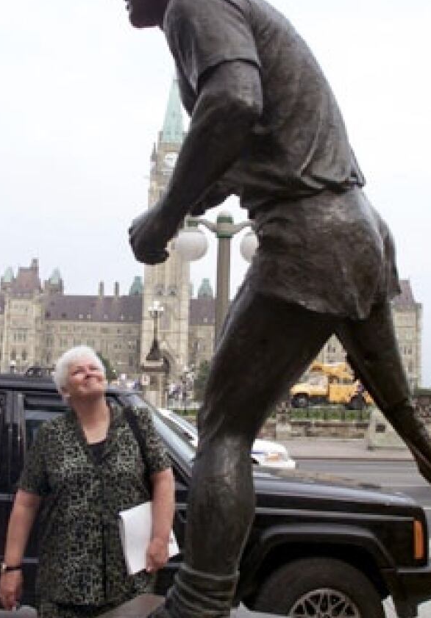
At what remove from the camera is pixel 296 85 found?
2676 mm

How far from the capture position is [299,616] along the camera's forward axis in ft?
16.3

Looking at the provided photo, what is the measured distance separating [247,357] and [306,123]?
74 centimetres

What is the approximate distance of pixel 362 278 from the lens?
2638 mm

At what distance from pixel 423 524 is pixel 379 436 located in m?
21.9

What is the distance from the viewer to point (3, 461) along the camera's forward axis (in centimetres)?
532

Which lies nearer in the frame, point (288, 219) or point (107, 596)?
point (288, 219)

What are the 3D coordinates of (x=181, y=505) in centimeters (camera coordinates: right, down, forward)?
(-20, 115, 515)

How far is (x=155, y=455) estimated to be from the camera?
3372 millimetres

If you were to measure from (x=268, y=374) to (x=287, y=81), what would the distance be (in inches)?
35.8

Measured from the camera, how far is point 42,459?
328 centimetres

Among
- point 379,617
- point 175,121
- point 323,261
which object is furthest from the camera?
point 175,121

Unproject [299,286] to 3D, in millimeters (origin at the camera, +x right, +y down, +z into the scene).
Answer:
(250, -66, 2594)

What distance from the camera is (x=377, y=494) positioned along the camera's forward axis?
5.43m

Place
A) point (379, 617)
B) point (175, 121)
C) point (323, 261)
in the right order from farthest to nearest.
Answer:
point (175, 121), point (379, 617), point (323, 261)

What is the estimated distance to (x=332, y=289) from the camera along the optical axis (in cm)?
259

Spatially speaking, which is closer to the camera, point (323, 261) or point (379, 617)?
point (323, 261)

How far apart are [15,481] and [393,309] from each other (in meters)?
3.03

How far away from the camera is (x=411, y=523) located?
17.2 feet

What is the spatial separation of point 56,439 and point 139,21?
154 centimetres

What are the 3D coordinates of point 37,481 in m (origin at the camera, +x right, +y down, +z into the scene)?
(-0.67, 0.64, 3.29)

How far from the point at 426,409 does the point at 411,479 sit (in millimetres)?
8985

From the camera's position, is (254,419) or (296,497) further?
(296,497)
